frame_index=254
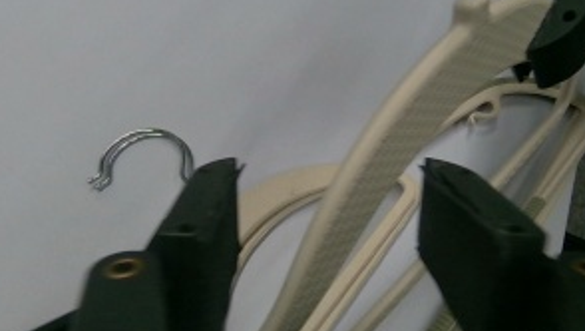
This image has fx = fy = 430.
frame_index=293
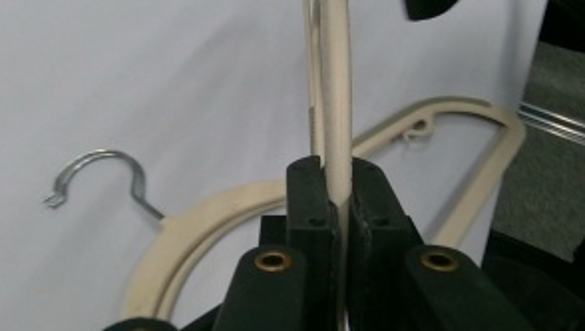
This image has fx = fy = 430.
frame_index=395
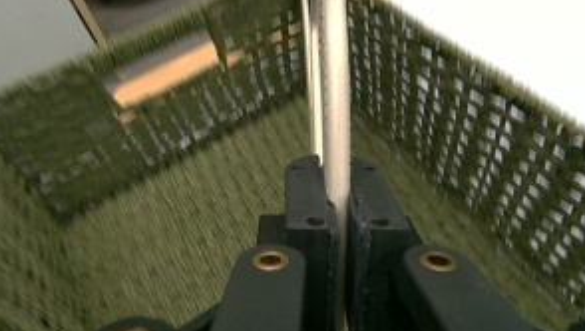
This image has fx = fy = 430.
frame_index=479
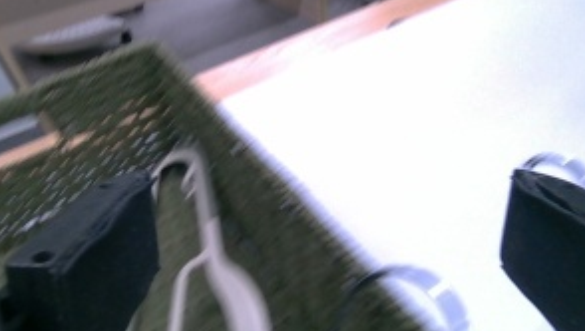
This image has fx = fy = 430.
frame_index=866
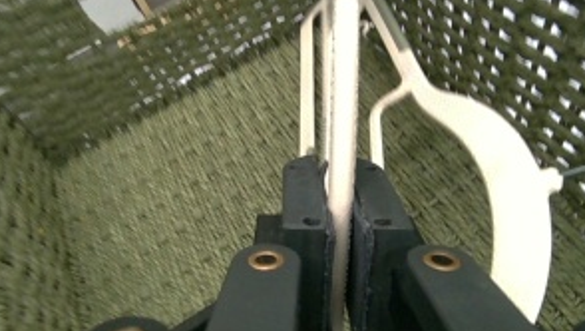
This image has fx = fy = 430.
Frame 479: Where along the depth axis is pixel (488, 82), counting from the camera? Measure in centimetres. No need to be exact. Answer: It's about 46 centimeters away.
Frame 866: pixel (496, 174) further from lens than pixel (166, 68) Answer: no
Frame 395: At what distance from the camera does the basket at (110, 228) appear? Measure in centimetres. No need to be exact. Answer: Roughly 33 centimeters.
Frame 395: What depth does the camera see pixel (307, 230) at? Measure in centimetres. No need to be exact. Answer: Around 8 centimeters.
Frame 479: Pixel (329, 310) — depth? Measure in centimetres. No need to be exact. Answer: It's 23 centimeters away.
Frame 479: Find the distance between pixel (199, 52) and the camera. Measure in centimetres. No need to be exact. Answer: Somewhere near 177 centimeters.
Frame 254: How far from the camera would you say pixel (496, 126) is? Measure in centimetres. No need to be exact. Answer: 27 centimeters from the camera.
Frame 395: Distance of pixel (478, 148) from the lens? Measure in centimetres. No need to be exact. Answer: Roughly 25 centimeters.
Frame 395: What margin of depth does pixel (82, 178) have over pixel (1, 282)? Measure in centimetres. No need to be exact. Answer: About 13 centimeters.
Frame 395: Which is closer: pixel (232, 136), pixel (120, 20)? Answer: Pixel (232, 136) is the nearer one.
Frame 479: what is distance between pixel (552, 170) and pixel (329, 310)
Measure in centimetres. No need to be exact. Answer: approx 25 centimeters
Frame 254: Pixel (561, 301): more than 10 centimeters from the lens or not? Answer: no
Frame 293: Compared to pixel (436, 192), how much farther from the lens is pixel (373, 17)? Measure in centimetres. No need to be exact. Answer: Close to 11 centimeters.
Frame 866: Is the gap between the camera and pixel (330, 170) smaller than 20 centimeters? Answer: yes
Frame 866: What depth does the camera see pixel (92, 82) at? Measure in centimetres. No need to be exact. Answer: Roughly 29 centimeters from the viewpoint.
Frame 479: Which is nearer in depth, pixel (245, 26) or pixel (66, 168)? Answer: Should be pixel (66, 168).
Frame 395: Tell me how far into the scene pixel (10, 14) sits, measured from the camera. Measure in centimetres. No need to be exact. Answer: Estimated at 117 centimeters.
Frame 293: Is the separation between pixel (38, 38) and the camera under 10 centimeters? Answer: no
